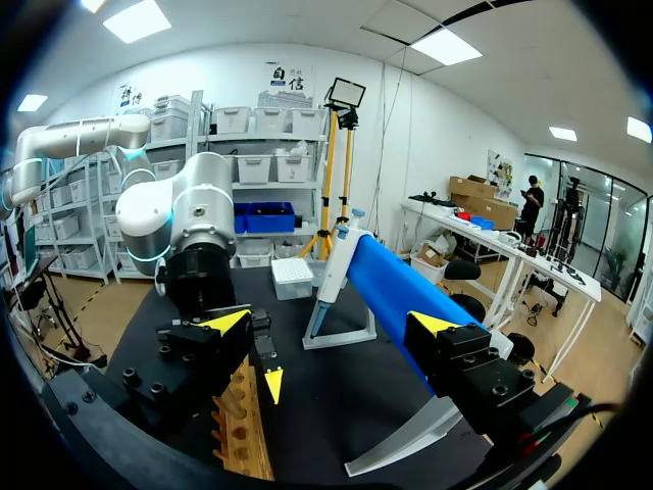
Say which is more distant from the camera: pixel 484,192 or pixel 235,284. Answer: Pixel 484,192, I'd say.
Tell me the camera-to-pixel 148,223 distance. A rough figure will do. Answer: That's 0.2 m.
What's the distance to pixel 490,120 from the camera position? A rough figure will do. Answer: Estimated at 2.8 m.
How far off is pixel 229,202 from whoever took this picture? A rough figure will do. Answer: 0.3 m.
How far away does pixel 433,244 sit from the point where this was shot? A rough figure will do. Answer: It's 2.6 m away.
